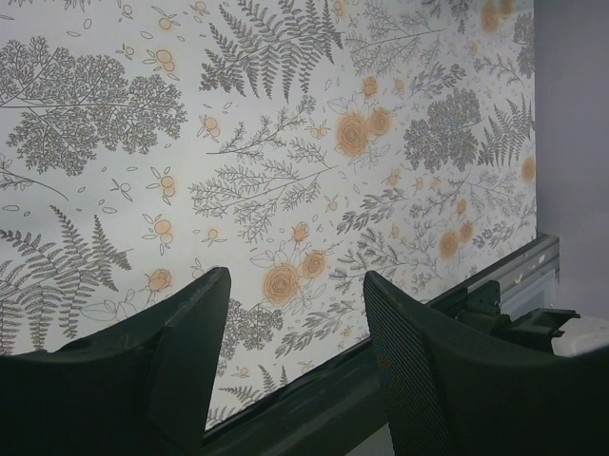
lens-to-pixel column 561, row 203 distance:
631 millimeters.
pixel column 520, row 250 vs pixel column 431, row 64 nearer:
Pixel column 431, row 64.
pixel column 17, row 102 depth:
241 millimeters.
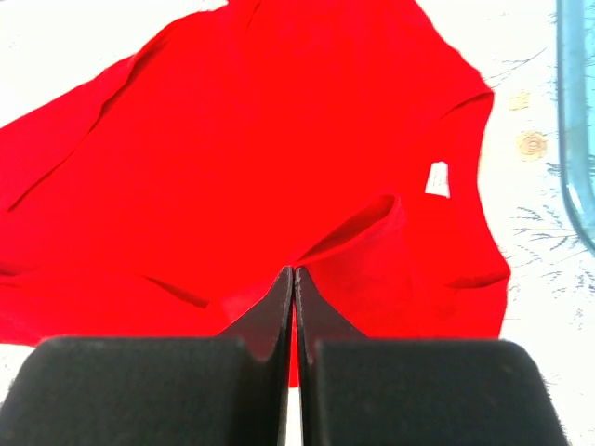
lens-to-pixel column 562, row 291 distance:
286 millimeters.
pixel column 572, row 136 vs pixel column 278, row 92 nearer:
Pixel column 572, row 136.
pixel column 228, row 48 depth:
369 millimeters.
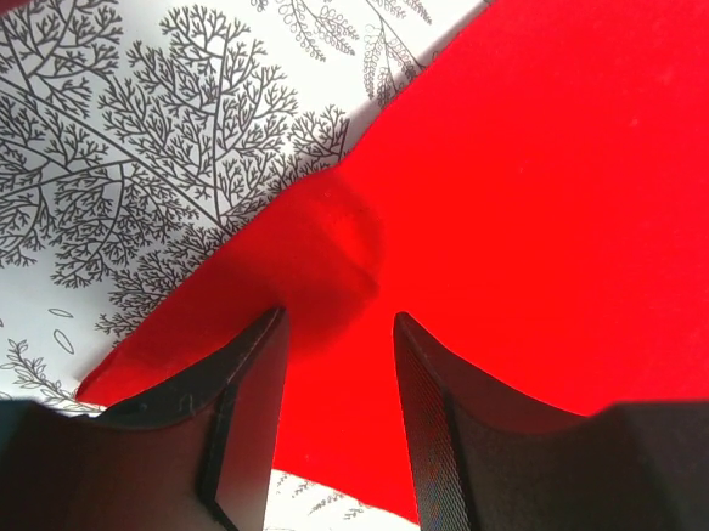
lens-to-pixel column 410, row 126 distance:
133 millimeters.
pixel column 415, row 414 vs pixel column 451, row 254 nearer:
Pixel column 415, row 414.
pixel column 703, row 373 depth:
266 millimeters.
